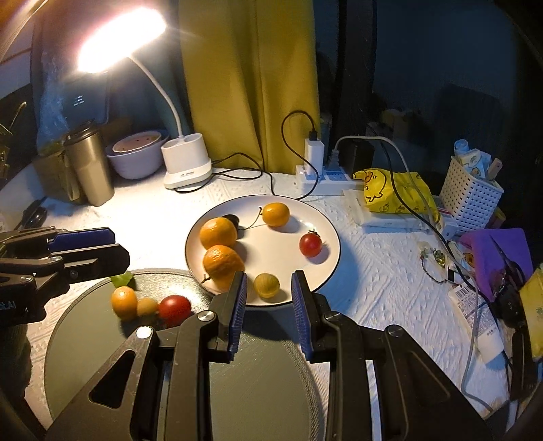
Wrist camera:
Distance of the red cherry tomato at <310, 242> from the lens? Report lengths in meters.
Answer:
Roughly 0.23m.
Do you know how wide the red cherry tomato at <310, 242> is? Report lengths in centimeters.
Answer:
3cm
